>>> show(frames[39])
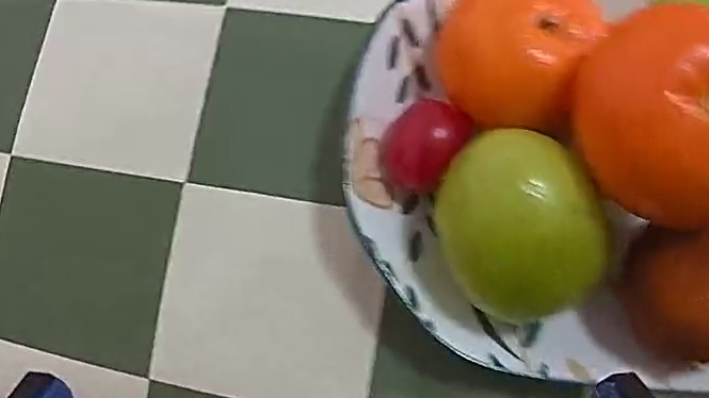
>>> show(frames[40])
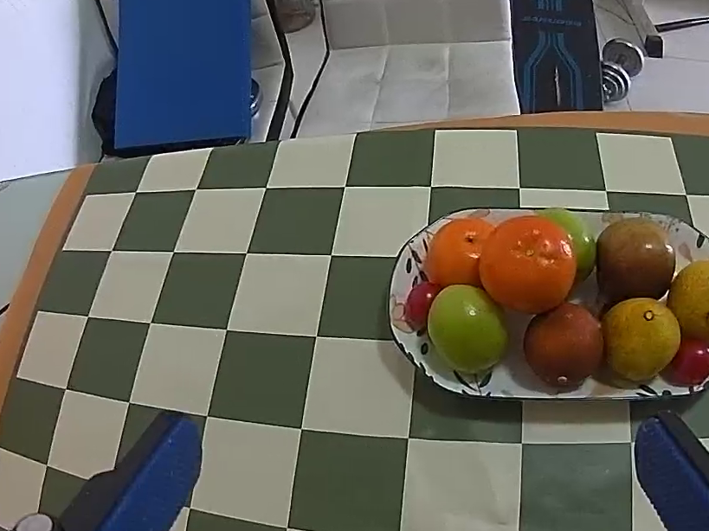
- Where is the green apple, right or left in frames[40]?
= right
